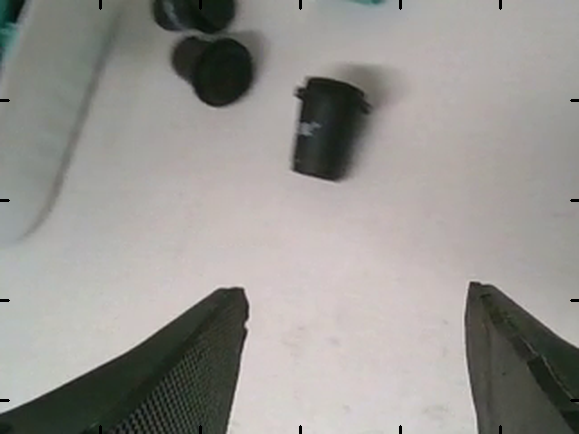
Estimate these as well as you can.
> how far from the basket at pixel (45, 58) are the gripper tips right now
31.2 cm.
